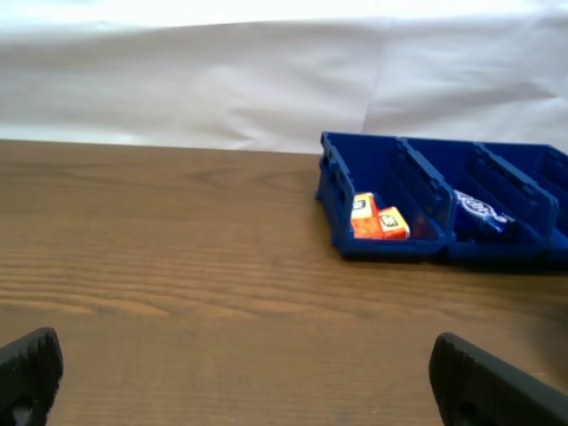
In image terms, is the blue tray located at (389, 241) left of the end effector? no
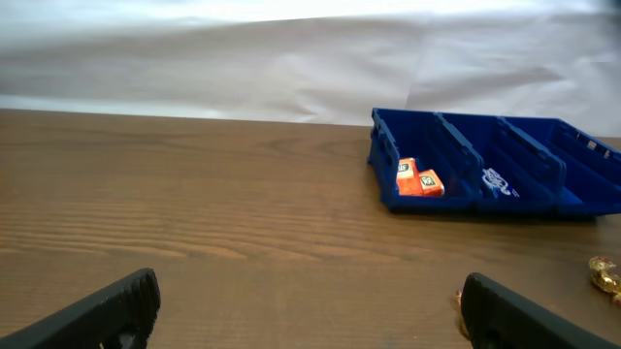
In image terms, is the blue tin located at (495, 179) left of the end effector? no
